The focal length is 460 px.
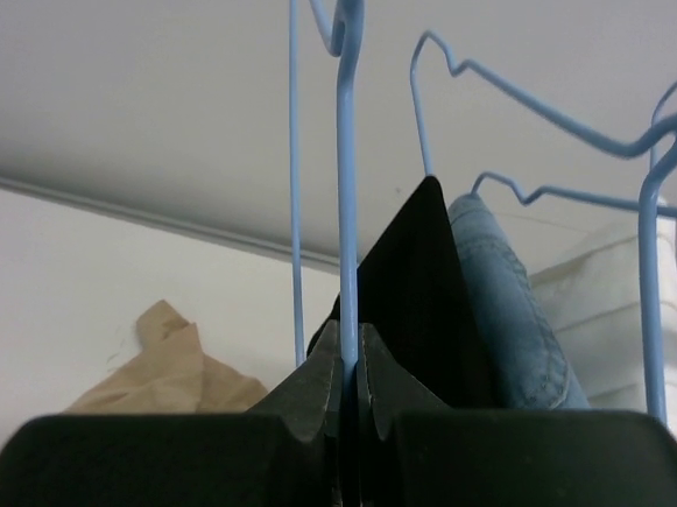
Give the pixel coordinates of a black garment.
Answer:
(414, 282)

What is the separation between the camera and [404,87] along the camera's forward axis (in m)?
0.545

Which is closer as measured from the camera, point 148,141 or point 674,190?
point 674,190

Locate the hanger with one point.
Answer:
(347, 212)

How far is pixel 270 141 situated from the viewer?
0.636m

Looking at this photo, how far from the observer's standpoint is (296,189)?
66.4 cm

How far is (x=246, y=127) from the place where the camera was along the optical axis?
629 mm

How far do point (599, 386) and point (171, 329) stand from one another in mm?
518

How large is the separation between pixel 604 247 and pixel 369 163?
0.397m

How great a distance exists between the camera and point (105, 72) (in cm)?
61.5

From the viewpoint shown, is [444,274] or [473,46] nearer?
[444,274]

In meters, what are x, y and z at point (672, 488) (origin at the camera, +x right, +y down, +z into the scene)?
(0.022, 0.016, 0.029)

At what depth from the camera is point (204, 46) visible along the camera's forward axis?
55.8 cm

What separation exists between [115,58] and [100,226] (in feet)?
0.827

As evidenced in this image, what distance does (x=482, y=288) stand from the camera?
246 mm

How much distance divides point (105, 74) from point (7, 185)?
297mm

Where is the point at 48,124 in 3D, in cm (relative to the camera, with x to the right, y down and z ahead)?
(-43.0, -19.2, 69.7)

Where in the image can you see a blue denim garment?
(501,305)

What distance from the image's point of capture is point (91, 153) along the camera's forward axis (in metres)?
0.720

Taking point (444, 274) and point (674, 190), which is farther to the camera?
point (674, 190)
